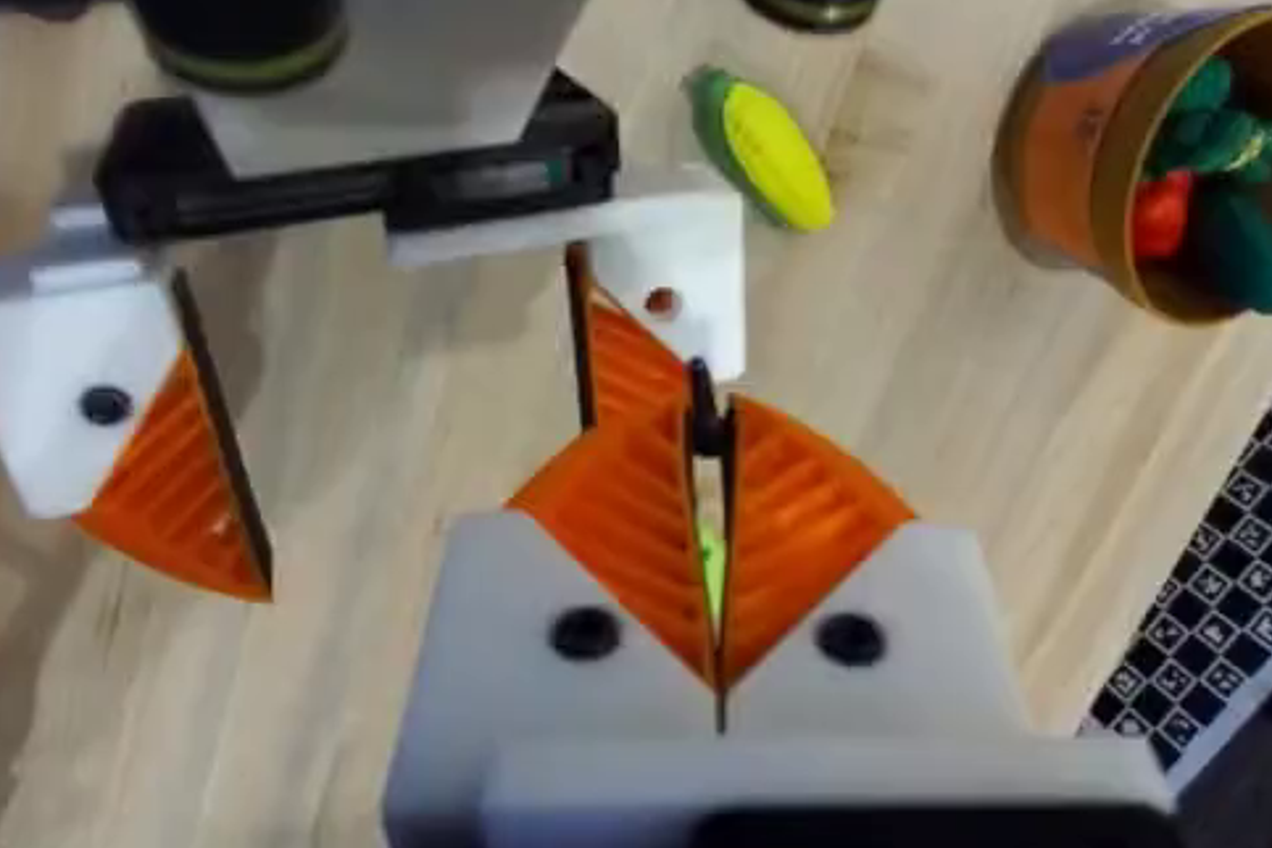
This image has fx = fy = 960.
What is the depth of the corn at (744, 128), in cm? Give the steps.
Actual size ≈ 9.0 cm
Edges: (696, 72), (828, 226)
Size in the image = √((828 - 696)² + (226 - 72)²) = 203 px
Distance = focal length · actual size / size in the image = 960 · 9.0 / 203 = 42.6 cm
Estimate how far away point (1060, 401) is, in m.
0.57
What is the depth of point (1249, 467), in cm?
158.6
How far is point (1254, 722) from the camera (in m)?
2.77
